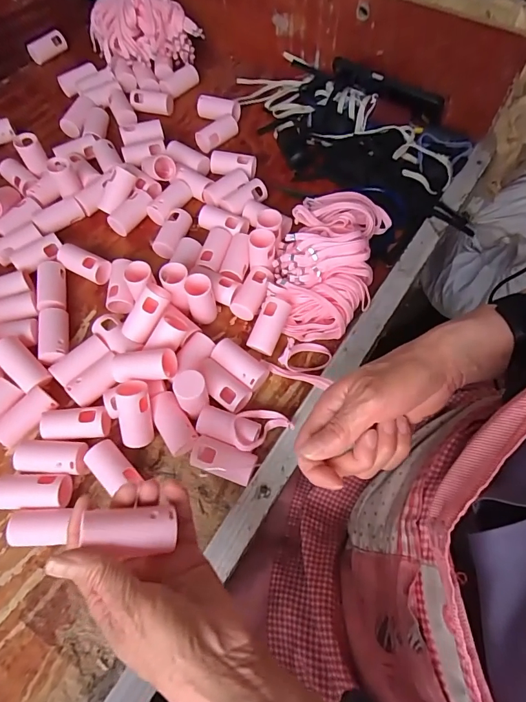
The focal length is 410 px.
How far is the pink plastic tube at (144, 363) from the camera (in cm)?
42.0
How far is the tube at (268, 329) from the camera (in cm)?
46.0
